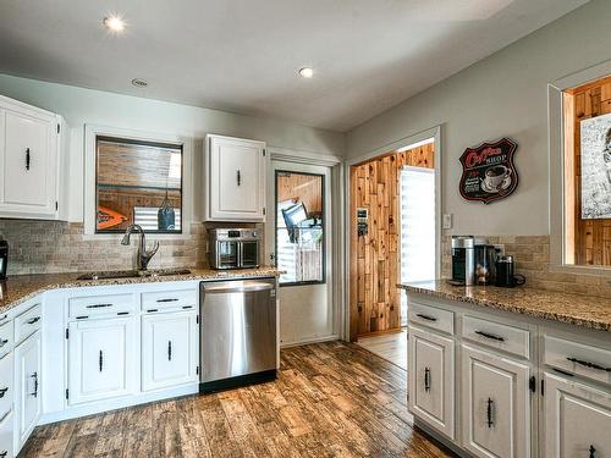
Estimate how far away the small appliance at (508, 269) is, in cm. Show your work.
Opposite edges: (510, 255), (510, 287)
True size: about 20.9 cm
Apparent size = 287 - 255 = 32 px
Focal length: about 330 px
Depth = focal length * true size / apparent size = 330 * 20.9 / 32 = 215.5 cm
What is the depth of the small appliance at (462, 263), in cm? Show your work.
Opposite edges: (463, 235), (463, 285)
True size: about 33.8 cm
Apparent size = 285 - 235 = 50 px
Depth = focal length * true size / apparent size = 330 * 33.8 / 50 = 223.1 cm
